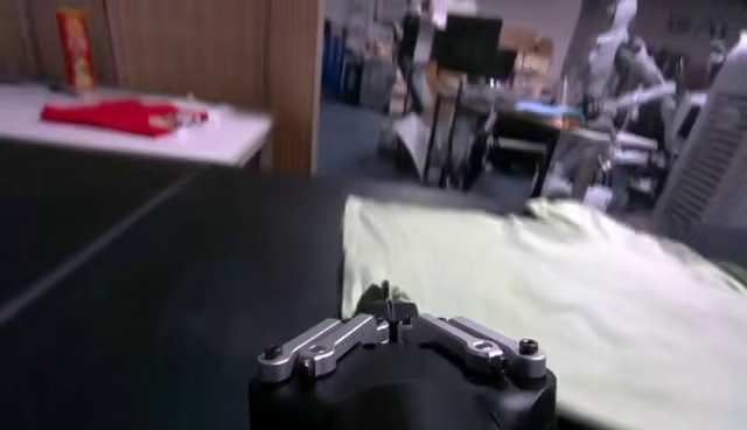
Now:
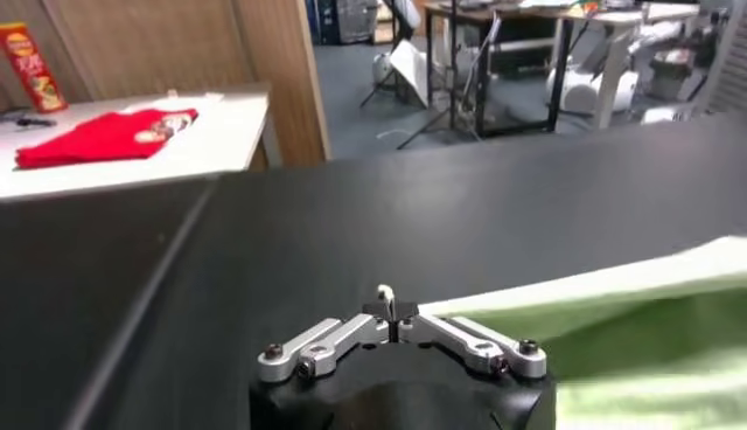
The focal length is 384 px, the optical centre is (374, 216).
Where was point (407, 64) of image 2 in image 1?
[410, 134]
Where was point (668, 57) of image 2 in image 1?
[640, 186]
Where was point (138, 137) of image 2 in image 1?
[151, 120]
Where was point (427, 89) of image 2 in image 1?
[425, 162]
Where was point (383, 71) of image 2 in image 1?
[388, 137]
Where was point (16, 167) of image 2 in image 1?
[39, 118]
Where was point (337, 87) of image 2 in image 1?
[344, 141]
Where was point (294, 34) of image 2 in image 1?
[309, 76]
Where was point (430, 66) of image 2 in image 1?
[431, 143]
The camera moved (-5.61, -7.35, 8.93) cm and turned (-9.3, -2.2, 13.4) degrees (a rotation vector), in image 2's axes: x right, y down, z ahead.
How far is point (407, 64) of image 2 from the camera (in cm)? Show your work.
Same point in image 1: (410, 134)
Lens distortion: small
Corrected for the turn = (410, 134) rotated by (9.3, 2.2, -13.4) degrees = (398, 58)
Disparity in x = 398 - 407 = -9 px, too small to triangulate
Depth by eye ≈ 310.8 cm
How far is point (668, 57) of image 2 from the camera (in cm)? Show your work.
Same point in image 1: (640, 186)
Lens distortion: small
Corrected for the turn = (640, 186) rotated by (9.3, 2.2, -13.4) degrees = (651, 53)
Disparity in x = 651 - 668 = -17 px
Pixels from centre = 651 - 374 = 277 px
Depth = (focal length × move right - pixels from centre × move ahead) / disparity = (384 × (-5.61) - 277 × 8.93) / (-17) = (-2154.24 - 2473.61) / (-17) = -4627.85 / (-17) = 272.2 cm
